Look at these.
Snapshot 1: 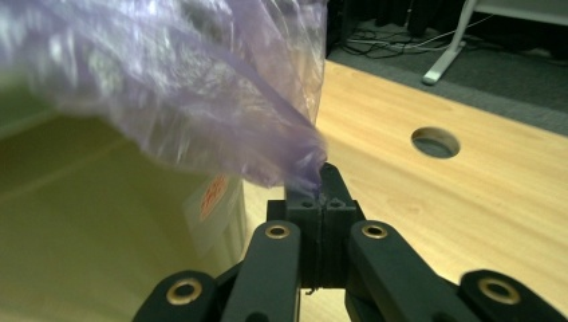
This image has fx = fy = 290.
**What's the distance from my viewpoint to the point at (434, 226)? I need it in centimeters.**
24.7

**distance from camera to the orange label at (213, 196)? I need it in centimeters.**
14.6

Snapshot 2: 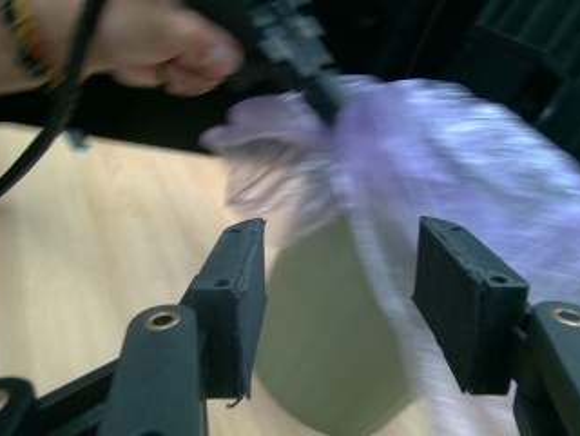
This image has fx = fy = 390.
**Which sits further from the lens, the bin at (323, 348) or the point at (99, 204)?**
point at (99, 204)

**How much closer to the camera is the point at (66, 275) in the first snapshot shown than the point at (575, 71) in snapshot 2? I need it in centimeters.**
176.8

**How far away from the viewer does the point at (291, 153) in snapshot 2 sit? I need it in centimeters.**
25.7

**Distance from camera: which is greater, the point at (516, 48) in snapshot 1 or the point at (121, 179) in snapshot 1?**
point at (516, 48) in snapshot 1

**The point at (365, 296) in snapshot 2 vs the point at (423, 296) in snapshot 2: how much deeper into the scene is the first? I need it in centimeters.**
13.9

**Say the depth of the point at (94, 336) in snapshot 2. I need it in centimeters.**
30.6

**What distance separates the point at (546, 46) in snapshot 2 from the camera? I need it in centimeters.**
197.4

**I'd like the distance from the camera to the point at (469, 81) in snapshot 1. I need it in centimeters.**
149.4

